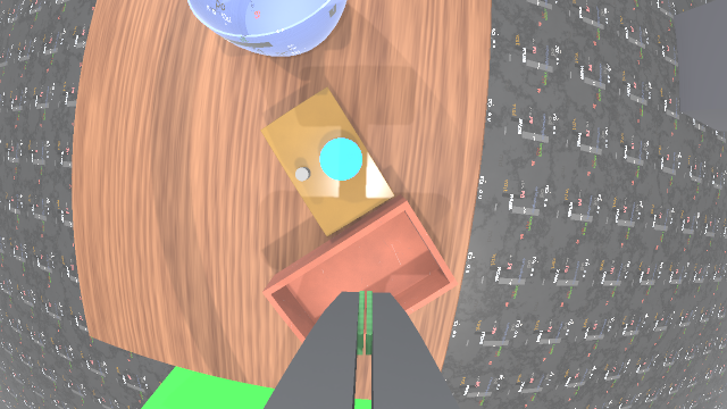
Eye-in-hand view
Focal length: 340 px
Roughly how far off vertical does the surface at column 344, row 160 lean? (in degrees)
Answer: 90 degrees
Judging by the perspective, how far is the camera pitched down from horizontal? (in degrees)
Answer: 82 degrees
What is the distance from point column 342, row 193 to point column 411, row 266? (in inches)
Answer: 4 in
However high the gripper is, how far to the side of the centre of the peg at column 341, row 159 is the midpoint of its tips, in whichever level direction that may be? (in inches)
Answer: 2 in
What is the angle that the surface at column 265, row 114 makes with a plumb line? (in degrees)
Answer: 90 degrees
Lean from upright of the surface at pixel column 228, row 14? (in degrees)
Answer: 13 degrees
